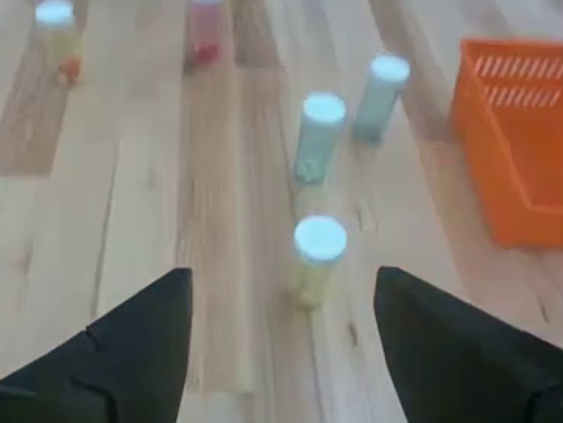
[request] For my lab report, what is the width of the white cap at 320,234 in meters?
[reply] 0.025 m.
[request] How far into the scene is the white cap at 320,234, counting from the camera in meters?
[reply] 0.257 m.
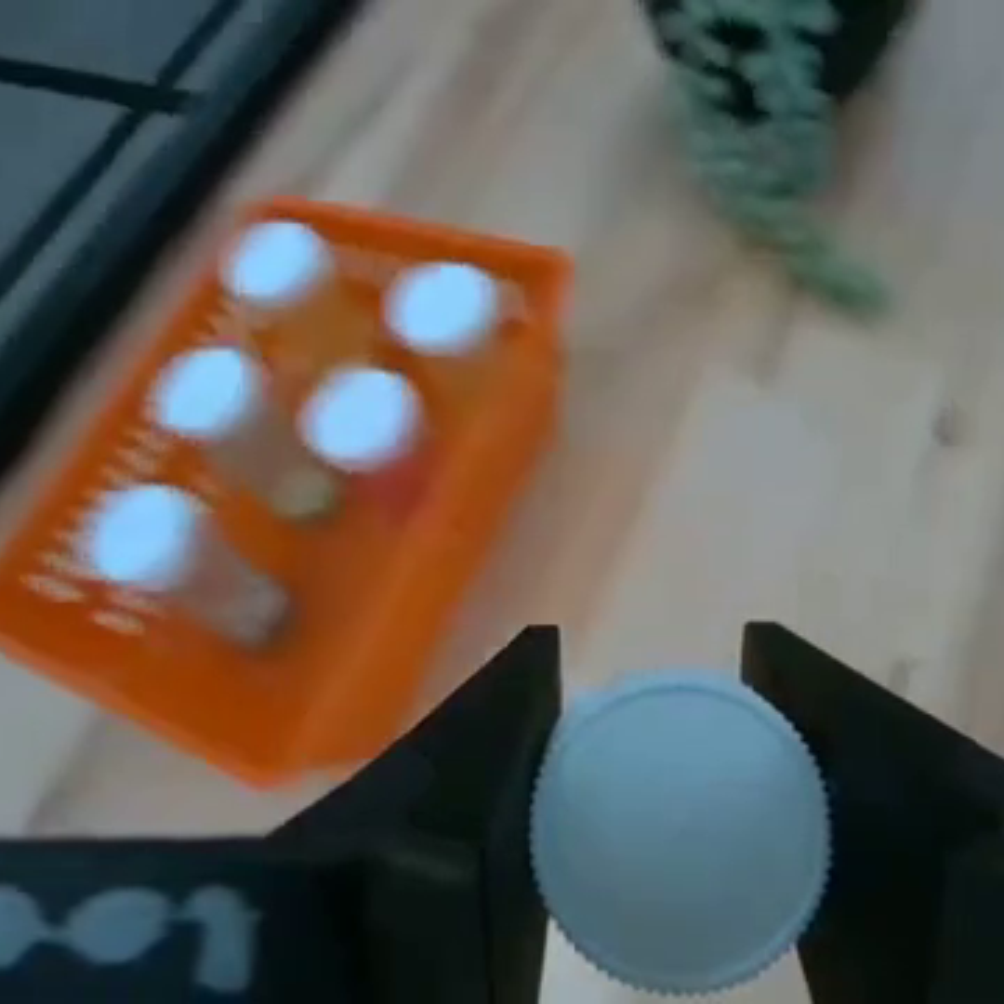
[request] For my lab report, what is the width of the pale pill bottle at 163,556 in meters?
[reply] 0.022 m.
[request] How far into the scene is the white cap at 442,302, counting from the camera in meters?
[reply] 0.231 m.
